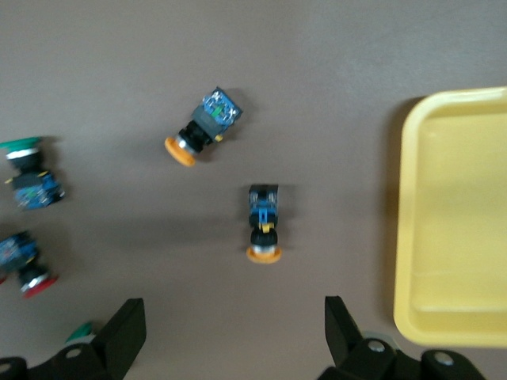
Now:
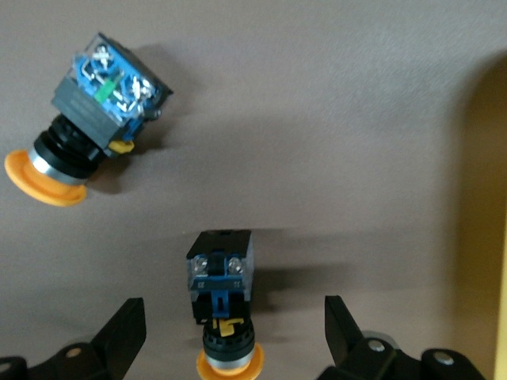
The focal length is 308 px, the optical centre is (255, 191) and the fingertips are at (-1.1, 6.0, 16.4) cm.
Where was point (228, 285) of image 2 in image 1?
[267, 206]
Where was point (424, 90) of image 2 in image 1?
[368, 116]
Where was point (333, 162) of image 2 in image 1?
[322, 151]
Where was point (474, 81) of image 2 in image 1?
[392, 113]
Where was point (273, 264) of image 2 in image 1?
[288, 205]
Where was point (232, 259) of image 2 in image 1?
[270, 193]
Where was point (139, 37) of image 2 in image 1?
[227, 84]
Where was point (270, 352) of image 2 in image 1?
[285, 254]
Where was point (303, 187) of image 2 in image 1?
[305, 163]
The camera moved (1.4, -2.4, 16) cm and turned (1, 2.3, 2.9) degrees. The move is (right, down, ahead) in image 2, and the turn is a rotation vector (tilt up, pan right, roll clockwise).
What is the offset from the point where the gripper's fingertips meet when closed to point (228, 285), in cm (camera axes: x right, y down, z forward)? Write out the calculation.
In image 1: (267, 206)
Lens distortion: small
Corrected for the turn = (267, 206) rotated by (-1, -2.3, -2.9) degrees = (256, 211)
Parallax in y = 211 - 285 = -74 px
Pixels from centre = 211 - 191 = 20 px
Depth = (focal length · move down - pixels from centre · move ahead) / parallax = (308 · (-2.4) - 20 · 16) / (-74) = (-739.2 - 320) / (-74) = -1059.2 / (-74) = 14.3 cm
Right of the camera = (x - centre x) · depth / focal length = (228 - 255) · 14.3 / 308 = -1.3 cm
Down from the camera = (y - centre y) · depth / focal length = (285 - 191) · 14.3 / 308 = 4.4 cm
From the fingertips = (right, down, depth) - fingertips = (-1.3, 4.4, 14.3) - (-1.1, 6.0, 16.4) = (-0.2, -1.6, -2.1) cm
Between the fingers? no
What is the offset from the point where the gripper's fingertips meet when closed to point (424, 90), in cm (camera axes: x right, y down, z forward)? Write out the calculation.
In image 1: (368, 116)
Lens distortion: small
Corrected for the turn = (368, 116) rotated by (-1, -2.3, -2.9) degrees = (350, 117)
Parallax in x = 350 - 424 = -74 px
Pixels from centre = 350 - 255 = 95 px
Depth = (focal length · move right - pixels from centre · move ahead) / parallax = (308 · 1.4 - 95 · 16) / (-74) = (431.2 - 1520) / (-74) = -1088.8 / (-74) = 14.7 cm
Right of the camera ≈ 8.2 cm
Down from the camera ≈ -4.9 cm
From the fingertips = (right, down, depth) - fingertips = (8.2, -4.9, 14.7) - (-1.1, 6.0, 16.4) = (9.3, -10.9, -1.7) cm
Between the fingers? no
